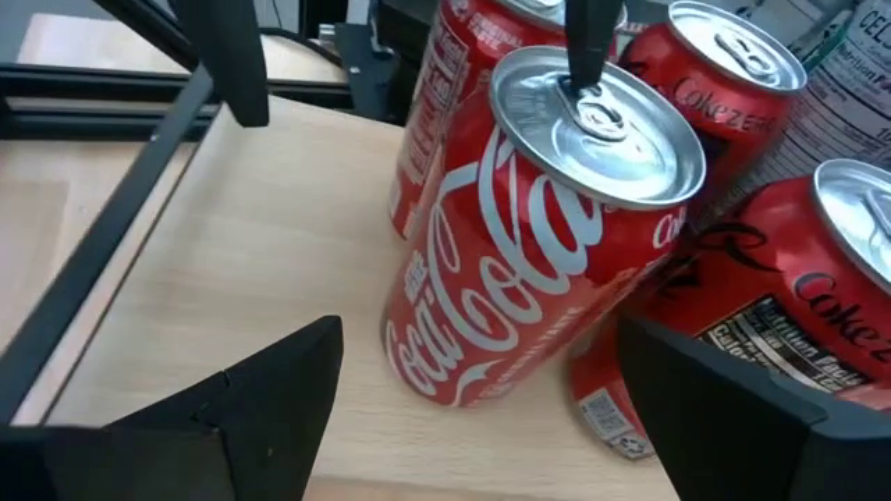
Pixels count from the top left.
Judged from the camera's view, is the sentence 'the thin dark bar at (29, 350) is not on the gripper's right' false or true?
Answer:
true
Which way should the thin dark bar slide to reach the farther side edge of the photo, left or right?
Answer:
right
